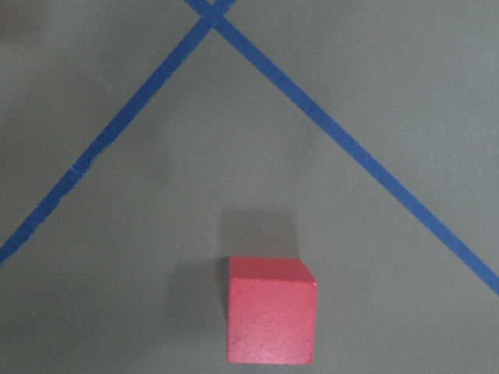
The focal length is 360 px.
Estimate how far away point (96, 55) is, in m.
0.235
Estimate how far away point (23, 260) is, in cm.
24.1
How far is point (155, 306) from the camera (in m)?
0.251
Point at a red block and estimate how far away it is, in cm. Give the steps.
Location: (273, 291)
Edge pixels: (228, 309), (315, 312)
Size in pixels = √((315 - 228)² + (312 - 309)²) = 87 px
True size ≈ 4.9 cm
Depth = focal length · true size / size in pixels = 360 · 4.9 / 87 = 20.3 cm
